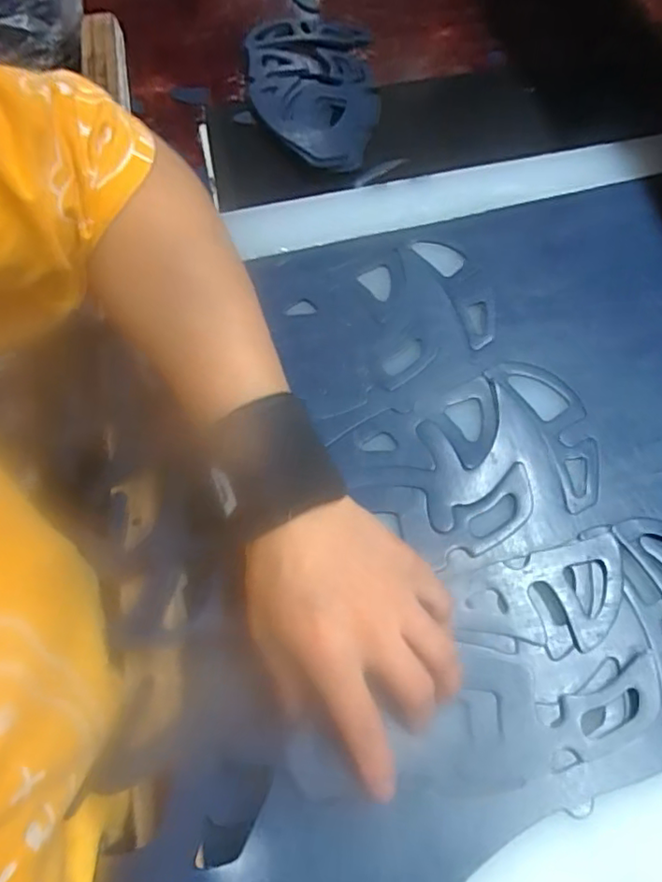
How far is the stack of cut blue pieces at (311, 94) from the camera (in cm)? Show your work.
Edge pixels: (311, 14), (311, 168)
Actual span ~ 14.3 cm
Span in pixels = 168 - 14 = 154 px
Focal length ~ 590 px
Depth = focal length * actual span / span in pixels = 590 * 14.3 / 154 = 54.8 cm
